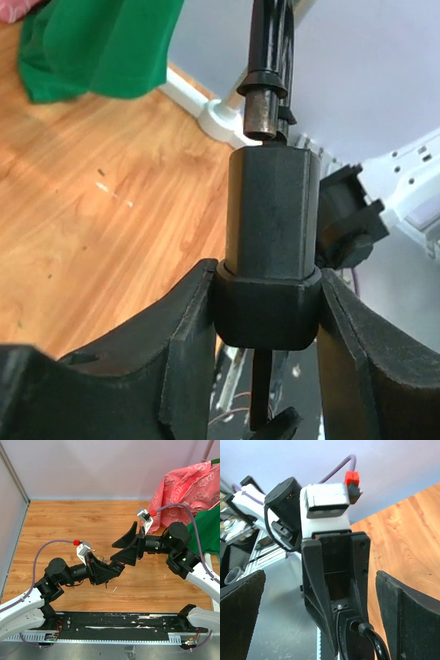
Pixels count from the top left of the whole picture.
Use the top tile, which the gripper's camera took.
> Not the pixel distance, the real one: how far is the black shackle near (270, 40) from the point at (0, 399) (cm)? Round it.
11
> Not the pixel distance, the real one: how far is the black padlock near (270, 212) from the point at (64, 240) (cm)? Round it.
35
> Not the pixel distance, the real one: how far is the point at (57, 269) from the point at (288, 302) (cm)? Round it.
34
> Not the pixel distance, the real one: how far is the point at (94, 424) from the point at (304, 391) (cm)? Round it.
44
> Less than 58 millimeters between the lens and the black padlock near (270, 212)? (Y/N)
N.
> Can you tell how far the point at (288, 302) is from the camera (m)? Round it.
0.11
